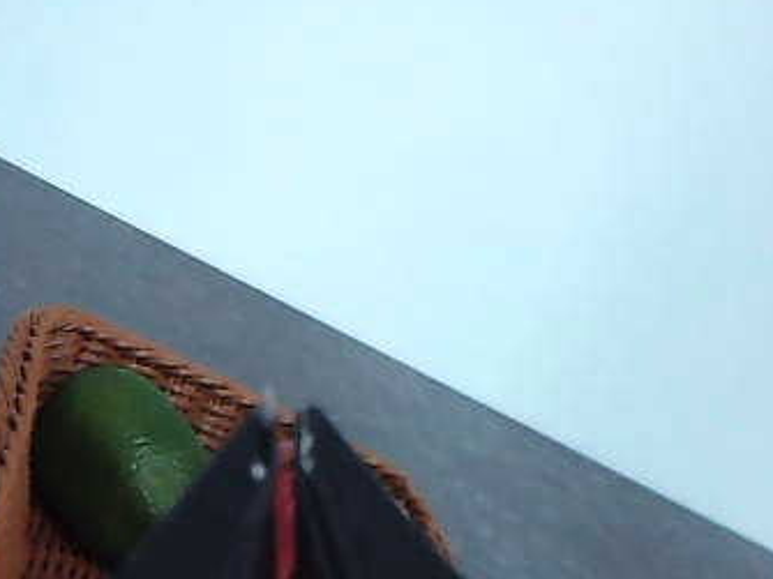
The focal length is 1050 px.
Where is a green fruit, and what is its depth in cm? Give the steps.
Position in the image: (118, 455)
Endpoints: (51, 512), (166, 398)
Span in pixels = √((166 − 51)² + (512 − 398)²) = 162 px
Physical span ≈ 5.7 cm
Distance from the camera = focal length × physical span ÷ span in pixels = 1050 × 5.7 ÷ 162 = 36.9 cm
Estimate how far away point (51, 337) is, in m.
0.415
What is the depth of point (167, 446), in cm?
38.0
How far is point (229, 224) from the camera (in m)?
0.767
